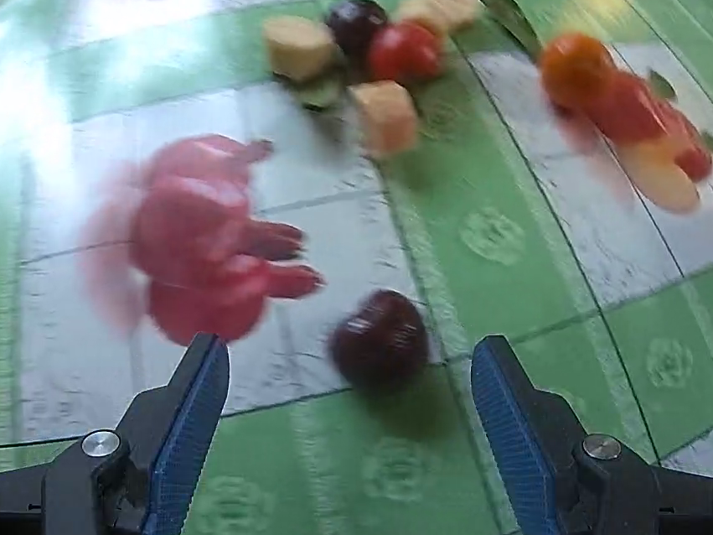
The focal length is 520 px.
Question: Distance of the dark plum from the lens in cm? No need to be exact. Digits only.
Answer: 14

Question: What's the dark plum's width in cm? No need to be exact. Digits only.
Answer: 3

